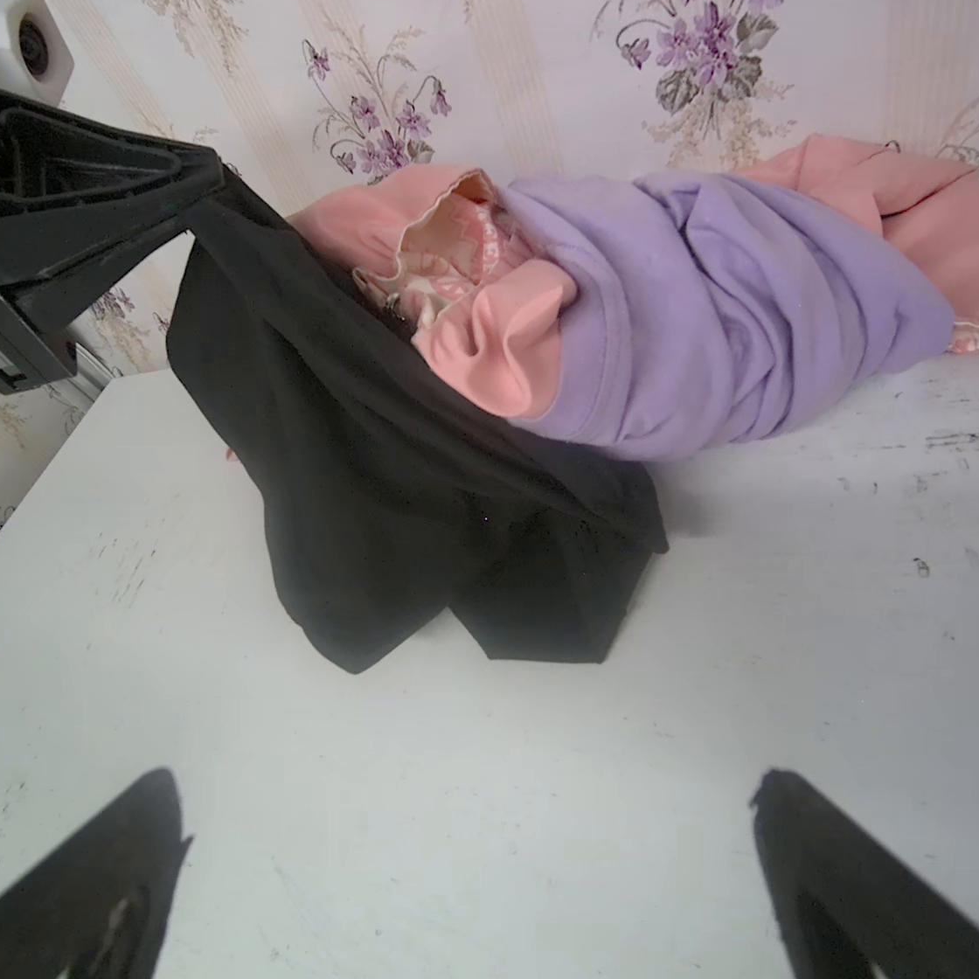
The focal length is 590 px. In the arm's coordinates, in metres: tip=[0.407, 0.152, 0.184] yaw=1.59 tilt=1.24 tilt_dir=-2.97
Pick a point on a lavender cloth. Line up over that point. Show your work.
Lavender cloth: at (746, 306)
Going straight down, the gripper lands at: (662, 926)
Error right in the image: about 0.099 m
Error up in the image: about 0.195 m
Image right, in the arm's axes = (cos(yaw), sin(yaw)) = (cos(1.59), sin(1.59)) = (-0.019, 1.000)
Image up, in the arm's axes = (-sin(yaw), cos(yaw)) = (-1.000, -0.019)
Move = error right * image right + error up * image up = 0.099 * (-0.019, 1.000) + 0.195 * (-1.000, -0.019) = (-0.197, 0.095) m
New position = tip + move = (0.407, 0.152) + (-0.197, 0.095) = (0.210, 0.247) m
Distance to move = sqrt((-0.197)^2 + 0.095^2) = 0.219 m
Lined up to begin with (within 0.02 m)? 0.219 >= 0.02, so no
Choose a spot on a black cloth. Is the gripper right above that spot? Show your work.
Black cloth: at (431, 510)
Going straight down, the gripper lands at: (662, 926)
Error right in the image: about -0.053 m
Error up in the image: about 0.138 m
Image right, in the arm's axes = (cos(yaw), sin(yaw)) = (cos(1.59), sin(1.59)) = (-0.019, 1.000)
Image up, in the arm's axes = (-sin(yaw), cos(yaw)) = (-1.000, -0.019)
Move = error right * image right + error up * image up = -0.053 * (-0.019, 1.000) + 0.138 * (-1.000, -0.019) = (-0.137, -0.056) m
New position = tip + move = (0.407, 0.152) + (-0.137, -0.056) = (0.270, 0.096) m
Distance to move = sqrt((-0.137)^2 + (-0.056)^2) = 0.148 m
Lined up (within 0.02 m)? 0.148 >= 0.02, so no
